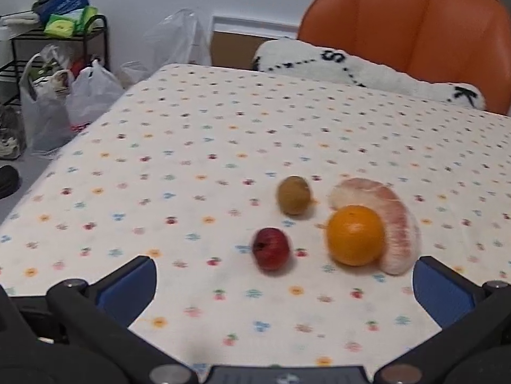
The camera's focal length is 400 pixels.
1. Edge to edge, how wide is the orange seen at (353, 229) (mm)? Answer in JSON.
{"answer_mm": 36}
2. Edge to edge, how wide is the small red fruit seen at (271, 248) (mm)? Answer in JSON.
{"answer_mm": 23}
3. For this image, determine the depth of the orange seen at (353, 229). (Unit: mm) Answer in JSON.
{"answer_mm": 233}
